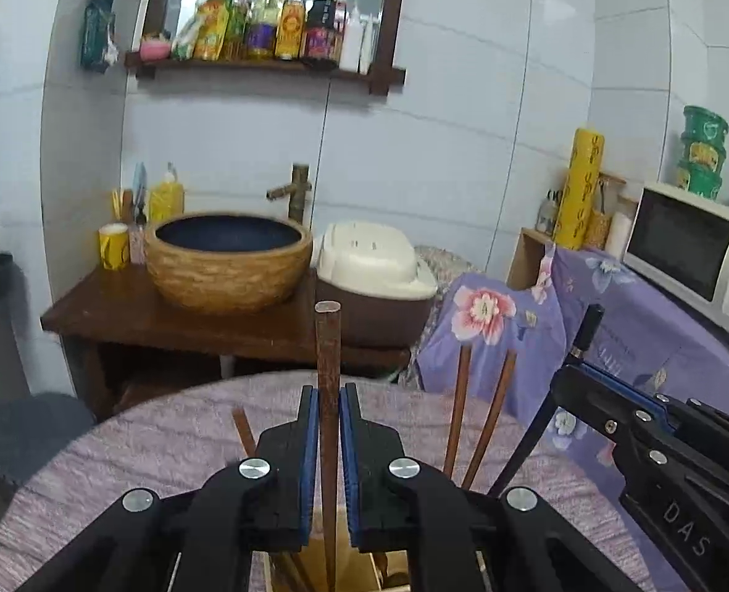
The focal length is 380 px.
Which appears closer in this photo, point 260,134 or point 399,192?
point 260,134

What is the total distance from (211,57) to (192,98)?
0.16m

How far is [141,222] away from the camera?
2.883ft

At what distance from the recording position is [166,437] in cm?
41.6

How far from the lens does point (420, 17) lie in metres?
0.87

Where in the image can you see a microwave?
[699, 249]

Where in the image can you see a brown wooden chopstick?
(327,354)

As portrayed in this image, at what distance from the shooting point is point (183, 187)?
3.169ft

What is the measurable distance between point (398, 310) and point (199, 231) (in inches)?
21.90

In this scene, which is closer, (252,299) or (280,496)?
(280,496)

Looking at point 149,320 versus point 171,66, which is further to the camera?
point 171,66

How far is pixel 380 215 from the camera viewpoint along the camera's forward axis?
1.11 metres

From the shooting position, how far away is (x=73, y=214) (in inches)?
27.04

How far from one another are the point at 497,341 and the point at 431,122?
0.66 meters

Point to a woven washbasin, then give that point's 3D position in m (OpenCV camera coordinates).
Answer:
[230, 262], at (-0.241, -0.062, 0.652)

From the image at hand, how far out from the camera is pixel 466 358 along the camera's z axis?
25.3cm

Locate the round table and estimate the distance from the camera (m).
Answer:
[131, 453], 0.376 m

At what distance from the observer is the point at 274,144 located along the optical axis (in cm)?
97.2

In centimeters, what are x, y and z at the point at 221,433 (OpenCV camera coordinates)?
(-18.6, 18.2, 45.2)

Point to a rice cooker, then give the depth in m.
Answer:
(372, 268), 0.641 m

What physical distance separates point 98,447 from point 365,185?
3.067ft

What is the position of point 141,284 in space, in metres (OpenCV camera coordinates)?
(-0.531, -0.028, 0.794)
